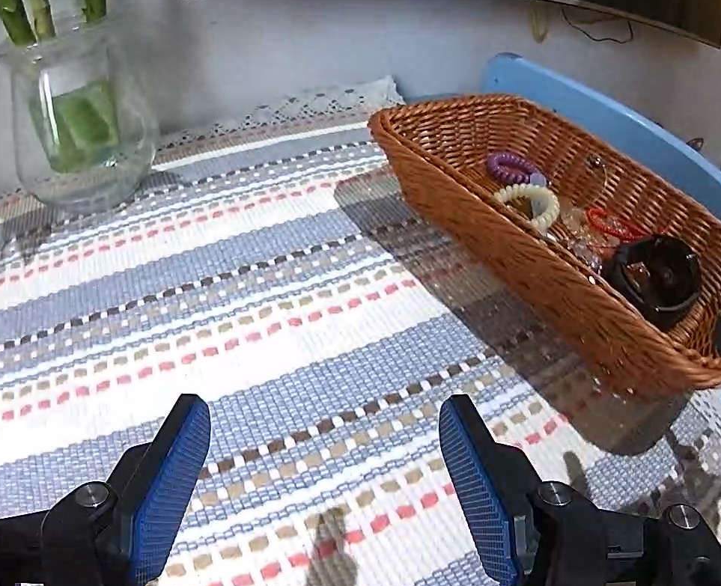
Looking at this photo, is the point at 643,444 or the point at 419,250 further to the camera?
the point at 419,250

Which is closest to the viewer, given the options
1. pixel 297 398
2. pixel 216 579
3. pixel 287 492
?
pixel 216 579

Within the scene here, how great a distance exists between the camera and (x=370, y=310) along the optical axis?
0.277m

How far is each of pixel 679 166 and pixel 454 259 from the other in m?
0.240

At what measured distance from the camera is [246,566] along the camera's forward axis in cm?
16.7

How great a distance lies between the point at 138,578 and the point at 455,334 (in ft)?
0.742

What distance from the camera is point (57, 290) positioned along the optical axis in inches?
10.61

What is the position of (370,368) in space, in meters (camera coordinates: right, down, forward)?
(0.005, 0.041, 0.246)

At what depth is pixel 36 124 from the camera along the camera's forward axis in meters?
0.266

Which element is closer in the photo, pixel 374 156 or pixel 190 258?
pixel 190 258

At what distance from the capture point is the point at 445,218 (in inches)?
12.12

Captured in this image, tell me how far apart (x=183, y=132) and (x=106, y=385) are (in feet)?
0.946

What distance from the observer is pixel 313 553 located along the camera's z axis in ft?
0.571

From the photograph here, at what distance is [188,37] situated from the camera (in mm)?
368

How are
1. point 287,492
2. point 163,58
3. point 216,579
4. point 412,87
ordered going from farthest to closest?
1. point 412,87
2. point 163,58
3. point 287,492
4. point 216,579

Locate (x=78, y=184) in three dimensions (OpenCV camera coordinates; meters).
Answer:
(-0.225, -0.087, 0.314)

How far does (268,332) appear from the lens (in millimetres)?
259

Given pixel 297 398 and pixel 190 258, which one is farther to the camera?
pixel 190 258

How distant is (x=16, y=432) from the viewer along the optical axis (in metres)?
0.193

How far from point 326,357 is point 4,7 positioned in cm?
31.1

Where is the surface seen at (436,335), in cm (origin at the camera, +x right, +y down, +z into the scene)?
(4.4, 2.5, 26.5)

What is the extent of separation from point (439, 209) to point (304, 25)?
0.867 ft

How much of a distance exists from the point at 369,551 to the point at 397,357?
0.109 meters
